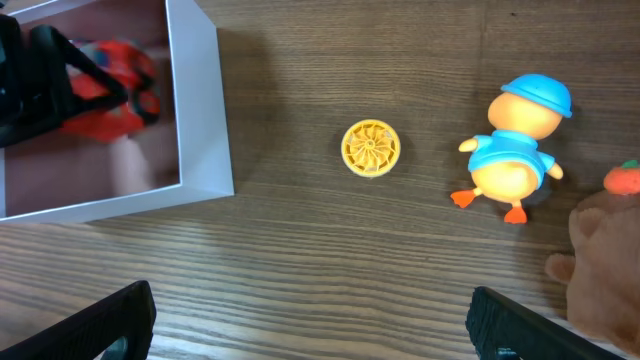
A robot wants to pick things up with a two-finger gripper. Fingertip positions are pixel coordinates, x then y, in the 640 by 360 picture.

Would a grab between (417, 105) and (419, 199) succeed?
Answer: No

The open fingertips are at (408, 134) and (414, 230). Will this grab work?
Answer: No

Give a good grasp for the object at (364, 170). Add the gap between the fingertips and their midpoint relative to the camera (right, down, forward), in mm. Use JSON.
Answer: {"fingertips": [[333, 156], [411, 147]], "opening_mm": 71, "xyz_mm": [51, -25, 303]}

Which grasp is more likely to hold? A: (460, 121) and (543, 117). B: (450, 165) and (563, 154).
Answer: B

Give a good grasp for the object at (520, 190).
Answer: [[455, 163], [565, 129]]

